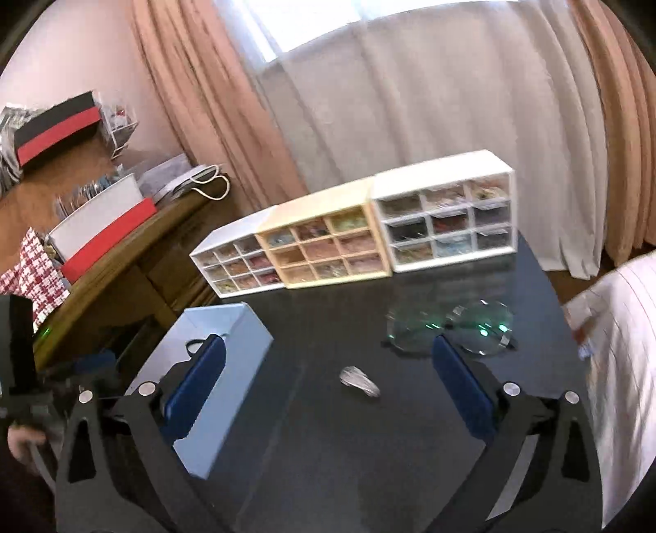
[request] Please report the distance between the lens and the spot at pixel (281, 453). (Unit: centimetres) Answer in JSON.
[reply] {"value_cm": 18.6}
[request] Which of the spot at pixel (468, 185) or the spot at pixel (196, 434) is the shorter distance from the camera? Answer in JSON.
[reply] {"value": "spot at pixel (196, 434)"}
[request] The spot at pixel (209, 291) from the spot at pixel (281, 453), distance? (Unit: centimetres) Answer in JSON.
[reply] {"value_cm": 53.9}
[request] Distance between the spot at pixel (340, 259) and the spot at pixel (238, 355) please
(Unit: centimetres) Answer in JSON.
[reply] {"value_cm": 19.1}
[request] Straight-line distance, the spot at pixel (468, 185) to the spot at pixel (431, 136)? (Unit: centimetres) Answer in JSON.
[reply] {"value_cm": 55.3}
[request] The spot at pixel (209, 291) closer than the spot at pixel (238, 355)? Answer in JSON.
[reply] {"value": false}
